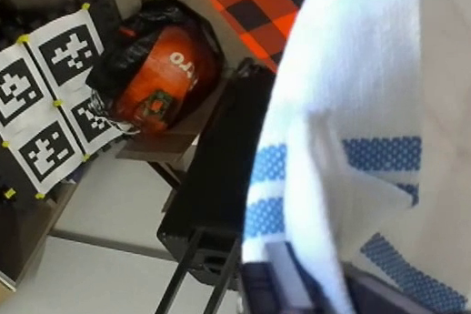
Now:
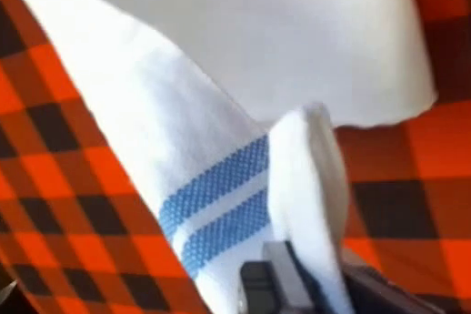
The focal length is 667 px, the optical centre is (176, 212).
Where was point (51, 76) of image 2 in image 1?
out of view
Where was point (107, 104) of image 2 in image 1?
out of view
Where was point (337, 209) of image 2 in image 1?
moved
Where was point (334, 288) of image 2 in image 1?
on the gripper
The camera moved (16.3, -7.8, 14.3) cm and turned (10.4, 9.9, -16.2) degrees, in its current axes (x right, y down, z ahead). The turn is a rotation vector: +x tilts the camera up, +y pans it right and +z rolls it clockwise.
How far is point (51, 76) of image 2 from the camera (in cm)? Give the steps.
Match in image 1: out of view, so can't triangulate
Depth by eye ≈ 47.6 cm
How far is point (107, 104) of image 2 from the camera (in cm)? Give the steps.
Match in image 1: out of view, so can't triangulate
Depth by eye ≈ 19.2 cm
